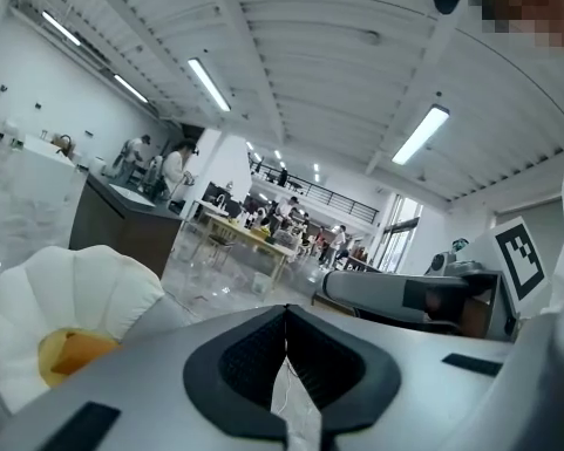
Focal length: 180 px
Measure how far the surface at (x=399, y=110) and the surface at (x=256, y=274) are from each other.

2.92 metres

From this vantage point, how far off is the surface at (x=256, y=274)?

2.58 metres

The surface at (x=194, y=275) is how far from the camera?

2.11 metres

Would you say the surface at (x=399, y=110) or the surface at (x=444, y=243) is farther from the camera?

the surface at (x=444, y=243)

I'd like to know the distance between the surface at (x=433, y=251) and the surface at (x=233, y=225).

3.93 metres

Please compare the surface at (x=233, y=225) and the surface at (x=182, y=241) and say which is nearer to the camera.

the surface at (x=233, y=225)

